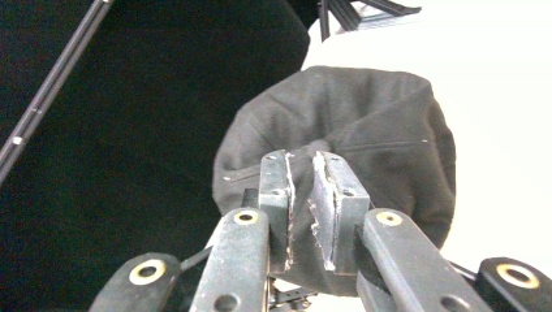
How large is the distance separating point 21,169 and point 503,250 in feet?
4.18

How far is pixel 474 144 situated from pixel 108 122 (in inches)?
44.37

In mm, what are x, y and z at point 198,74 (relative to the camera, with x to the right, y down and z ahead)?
(-327, -344, 1200)

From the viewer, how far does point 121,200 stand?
116.7 centimetres

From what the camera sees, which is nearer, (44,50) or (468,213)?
(468,213)

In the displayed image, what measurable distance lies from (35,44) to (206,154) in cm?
70.2

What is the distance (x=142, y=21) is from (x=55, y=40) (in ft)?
0.93

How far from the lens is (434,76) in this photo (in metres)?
0.45

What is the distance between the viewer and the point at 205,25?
3.804ft

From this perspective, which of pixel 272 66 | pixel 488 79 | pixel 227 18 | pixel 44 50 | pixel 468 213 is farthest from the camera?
pixel 272 66

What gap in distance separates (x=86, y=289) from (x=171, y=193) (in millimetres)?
528

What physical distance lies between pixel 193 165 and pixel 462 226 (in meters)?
1.14

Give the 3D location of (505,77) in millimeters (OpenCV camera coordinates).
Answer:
(305, -104, 372)

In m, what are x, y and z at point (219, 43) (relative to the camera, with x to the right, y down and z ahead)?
(-0.242, -0.484, 1.216)

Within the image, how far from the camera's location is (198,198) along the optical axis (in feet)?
4.48

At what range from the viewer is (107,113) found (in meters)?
1.04

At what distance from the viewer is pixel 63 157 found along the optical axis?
100.4cm

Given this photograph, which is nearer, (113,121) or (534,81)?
(534,81)

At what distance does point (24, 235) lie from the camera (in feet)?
3.31

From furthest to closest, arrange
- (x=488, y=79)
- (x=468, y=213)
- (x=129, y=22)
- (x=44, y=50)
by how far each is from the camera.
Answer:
(x=129, y=22) → (x=44, y=50) → (x=488, y=79) → (x=468, y=213)

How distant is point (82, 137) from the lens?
1.02 meters

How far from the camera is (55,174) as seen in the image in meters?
1.01
